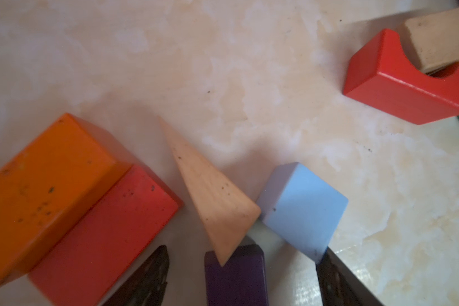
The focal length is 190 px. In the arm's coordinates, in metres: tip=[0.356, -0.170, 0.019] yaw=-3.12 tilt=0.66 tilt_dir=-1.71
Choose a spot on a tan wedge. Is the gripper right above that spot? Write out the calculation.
Tan wedge: pixel (213, 197)
Where the gripper would land: (240, 252)
Offset right in the picture ≈ -0.014 m
Offset up in the picture ≈ 0.027 m
Picture right, in the arm's axes = (cos(yaw), sin(yaw)) = (cos(-3.12), sin(-3.12)) = (-1.000, -0.022)
Picture up, in the arm's axes = (-sin(yaw), cos(yaw)) = (0.022, -1.000)
Move = offset right × picture right + offset up × picture up = -0.014 × (-1.000, -0.022) + 0.027 × (0.022, -1.000) = (0.015, -0.027) m
Goal = tip + move = (0.356, -0.170) + (0.015, -0.027) = (0.371, -0.197) m
Distance to move = √(0.015² + (-0.027)²) = 0.031 m
Lined up (within 0.02 m)? 0.031 ≥ 0.02, so no
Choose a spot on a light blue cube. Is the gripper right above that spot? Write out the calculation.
Light blue cube: pixel (303, 206)
Where the gripper would land: (240, 252)
Offset right in the picture ≈ 0.026 m
Offset up in the picture ≈ 0.023 m
Picture right, in the arm's axes = (cos(yaw), sin(yaw)) = (cos(-3.12), sin(-3.12)) = (-1.000, -0.022)
Picture up, in the arm's axes = (-sin(yaw), cos(yaw)) = (0.022, -1.000)
Move = offset right × picture right + offset up × picture up = 0.026 × (-1.000, -0.022) + 0.023 × (0.022, -1.000) = (-0.025, -0.024) m
Goal = tip + move = (0.356, -0.170) + (-0.025, -0.024) = (0.331, -0.194) m
Distance to move = √((-0.025)² + (-0.024)²) = 0.035 m
Lined up (within 0.02 m)? 0.035 ≥ 0.02, so no
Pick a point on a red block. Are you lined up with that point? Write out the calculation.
Red block: pixel (100, 235)
Where the gripper would land: (240, 252)
Offset right in the picture ≈ -0.062 m
Offset up in the picture ≈ 0.012 m
Picture right, in the arm's axes = (cos(yaw), sin(yaw)) = (cos(-3.12), sin(-3.12)) = (-1.000, -0.022)
Picture up, in the arm's axes = (-sin(yaw), cos(yaw)) = (0.022, -1.000)
Move = offset right × picture right + offset up × picture up = -0.062 × (-1.000, -0.022) + 0.012 × (0.022, -1.000) = (0.062, -0.011) m
Goal = tip + move = (0.356, -0.170) + (0.062, -0.011) = (0.418, -0.181) m
Distance to move = √(0.062² + (-0.011)²) = 0.063 m
Lined up (within 0.02 m)? 0.063 ≥ 0.02, so no
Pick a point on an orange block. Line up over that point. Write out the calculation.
Orange block: pixel (42, 180)
Where the gripper would land: (240, 252)
Offset right in the picture ≈ -0.079 m
Offset up in the picture ≈ 0.034 m
Picture right, in the arm's axes = (cos(yaw), sin(yaw)) = (cos(-3.12), sin(-3.12)) = (-1.000, -0.022)
Picture up, in the arm's axes = (-sin(yaw), cos(yaw)) = (0.022, -1.000)
Move = offset right × picture right + offset up × picture up = -0.079 × (-1.000, -0.022) + 0.034 × (0.022, -1.000) = (0.080, -0.032) m
Goal = tip + move = (0.356, -0.170) + (0.080, -0.032) = (0.436, -0.202) m
Distance to move = √(0.080² + (-0.032)²) = 0.086 m
Already lined up (within 0.02 m)? 0.086 ≥ 0.02, so no
